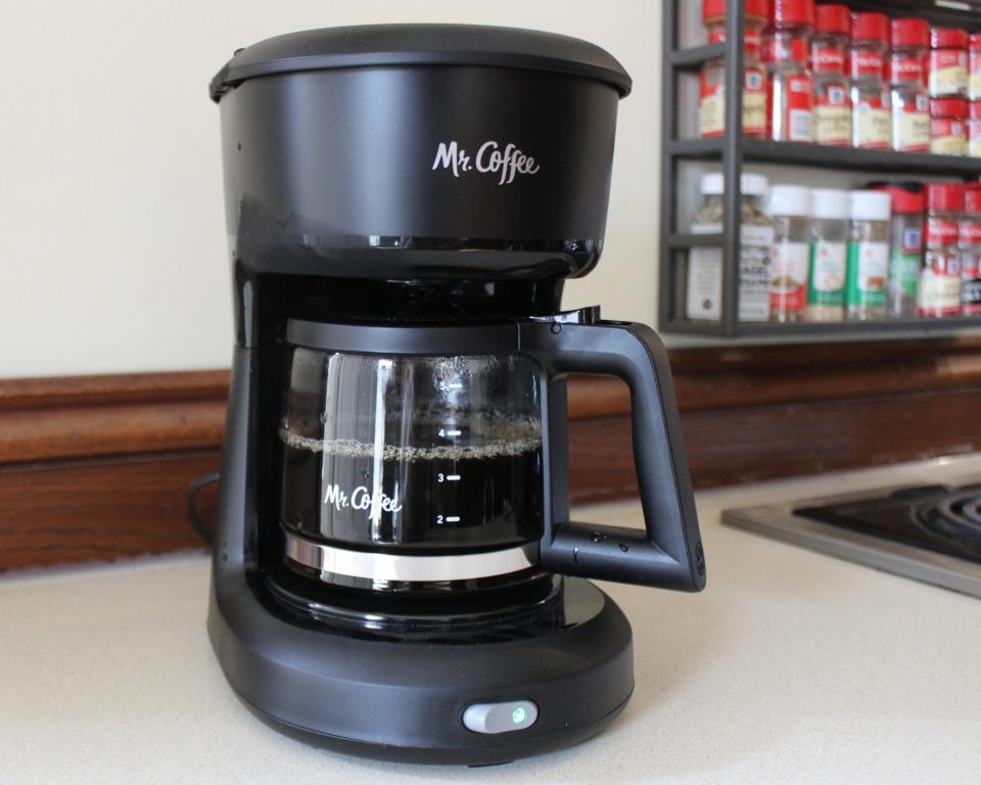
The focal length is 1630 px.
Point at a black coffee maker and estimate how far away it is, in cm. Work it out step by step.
Position in the image: (428, 398)
Endpoints: (408, 30), (444, 760)
Size in pixels = sqrt((444 - 408)^2 + (760 - 30)^2) = 731 px
Real size ≈ 31.2 cm
Depth = focal length * real size / size in pixels = 1630 * 31.2 / 731 = 69.6 cm
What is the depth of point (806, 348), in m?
1.13
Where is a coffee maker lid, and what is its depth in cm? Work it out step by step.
Position in the image: (421, 52)
Endpoints: (225, 64), (608, 52)
Size in pixels = sqrt((608 - 225)^2 + (64 - 52)^2) = 383 px
Real size ≈ 15.4 cm
Depth = focal length * real size / size in pixels = 1630 * 15.4 / 383 = 65.5 cm
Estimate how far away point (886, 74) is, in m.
1.11
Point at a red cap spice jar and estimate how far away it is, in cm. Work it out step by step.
Position in the image: (870, 82)
Endpoints: (867, 13), (872, 147)
Size in pixels = sqrt((872 - 867)^2 + (147 - 13)^2) = 134 px
Real size ≈ 9.0 cm
Depth = focal length * real size / size in pixels = 1630 * 9.0 / 134 = 109.5 cm
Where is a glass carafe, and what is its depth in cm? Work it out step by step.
Position in the image: (468, 456)
Endpoints: (278, 447), (686, 471)
Size in pixels = sqrt((686 - 278)^2 + (471 - 447)^2) = 409 px
Real size ≈ 17.9 cm
Depth = focal length * real size / size in pixels = 1630 * 17.9 / 409 = 71.3 cm
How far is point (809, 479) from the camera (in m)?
1.16
